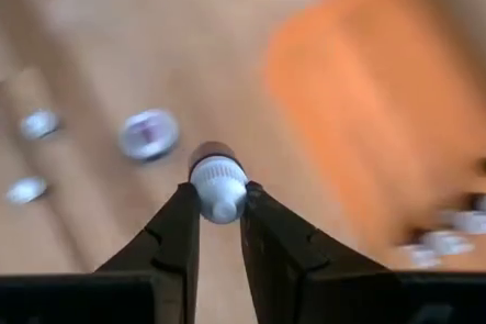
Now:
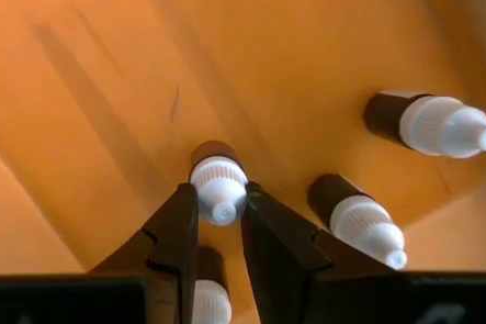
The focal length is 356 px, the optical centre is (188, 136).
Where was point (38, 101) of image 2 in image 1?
[344, 155]
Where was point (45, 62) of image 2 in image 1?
[348, 139]
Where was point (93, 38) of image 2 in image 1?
[368, 130]
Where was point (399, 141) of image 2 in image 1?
out of view
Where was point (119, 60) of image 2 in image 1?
[378, 140]
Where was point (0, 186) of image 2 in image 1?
[322, 194]
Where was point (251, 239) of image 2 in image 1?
on the gripper
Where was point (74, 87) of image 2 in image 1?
[359, 150]
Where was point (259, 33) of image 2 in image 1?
[434, 131]
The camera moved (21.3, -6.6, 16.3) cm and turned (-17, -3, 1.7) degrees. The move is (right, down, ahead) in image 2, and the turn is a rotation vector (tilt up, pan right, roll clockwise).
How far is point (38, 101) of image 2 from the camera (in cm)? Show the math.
Match in image 1: (344, 155)
Lens distortion: small
Without the rotation = (344, 155) rotated by (17, 3, -1.7) degrees = (371, 41)
Shift in x = 371 - 38 = 333 px
Pixels from centre = 371 - 188 = 183 px
Depth = (focal length * move right - pixels from centre * move ahead) / shift = (356 * 21.3 - 183 * 16.3) / 333 = (7582.8 - 2982.9) / 333 = 4599.9 / 333 = 13.8 cm
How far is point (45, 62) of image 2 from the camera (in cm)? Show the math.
Match in image 1: (348, 139)
Lens distortion: small
Without the rotation = (348, 139) rotated by (17, 3, -1.7) degrees = (377, 24)
Shift in x = 377 - 45 = 332 px
Pixels from centre = 377 - 188 = 189 px
Depth = (focal length * move right - pixels from centre * move ahead) / shift = (356 * 21.3 - 189 * 16.3) / 332 = (7582.8 - 3080.7) / 332 = 4502.1 / 332 = 13.6 cm
